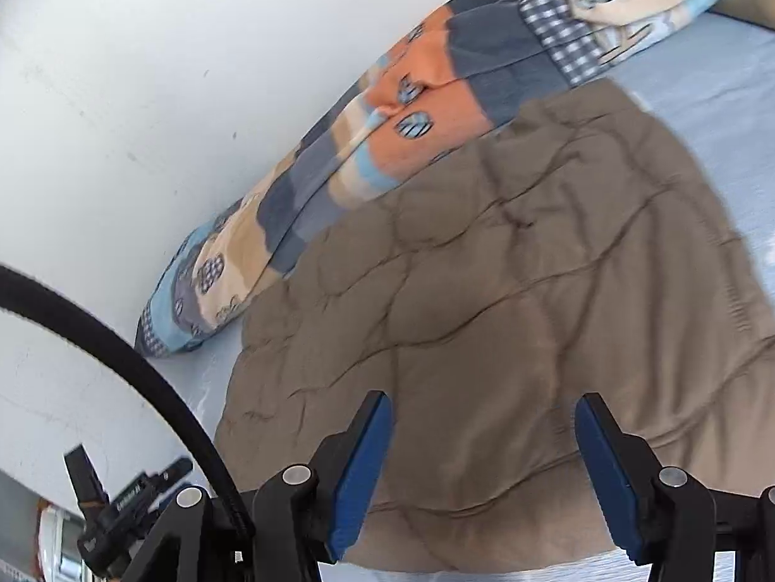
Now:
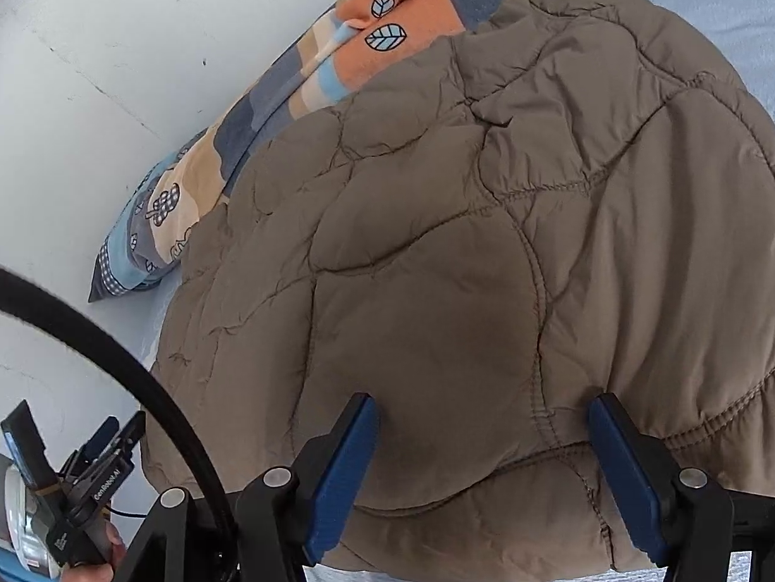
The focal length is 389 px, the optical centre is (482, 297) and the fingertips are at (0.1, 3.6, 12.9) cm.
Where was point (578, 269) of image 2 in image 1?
[583, 328]
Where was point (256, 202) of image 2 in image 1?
[322, 282]
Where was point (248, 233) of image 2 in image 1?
[321, 309]
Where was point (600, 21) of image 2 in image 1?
[599, 133]
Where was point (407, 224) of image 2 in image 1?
[465, 308]
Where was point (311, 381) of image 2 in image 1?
[401, 426]
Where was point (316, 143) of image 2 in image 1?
[374, 236]
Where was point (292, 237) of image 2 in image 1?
[369, 316]
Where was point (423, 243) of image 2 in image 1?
[478, 321]
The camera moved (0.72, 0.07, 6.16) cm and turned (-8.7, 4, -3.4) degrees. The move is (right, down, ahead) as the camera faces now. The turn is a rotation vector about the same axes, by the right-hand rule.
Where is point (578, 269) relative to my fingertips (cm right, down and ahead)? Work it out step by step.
In image 1: (583, 328)
Lens distortion: too large to triangulate
Estimated depth ≈ 11.7 cm
Right of the camera = (x − centre x) × depth ÷ focal length = (578 − 482) × 11.7 ÷ 389 = 2.9 cm
Down from the camera = (y − centre y) × depth ÷ focal length = (269 − 297) × 11.7 ÷ 389 = -0.8 cm
Offset = (right, down, depth) − fingertips = (2.9, -0.8, 11.7) − (0.1, 3.6, 12.9) = (2.8, -4.4, -1.2) cm
Between the fingers? no
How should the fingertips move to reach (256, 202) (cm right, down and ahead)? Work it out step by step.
In image 1: (322, 282)
Lens distortion: too large to triangulate
Estimated depth ≈ 26.5 cm
Right of the camera ≈ -18.0 cm
Down from the camera ≈ -7.6 cm
Offset = (right, down, depth) − fingertips = (-18.0, -7.6, 26.5) − (0.1, 3.6, 12.9) = (-18.1, -11.2, 13.6) cm
Between the fingers? no
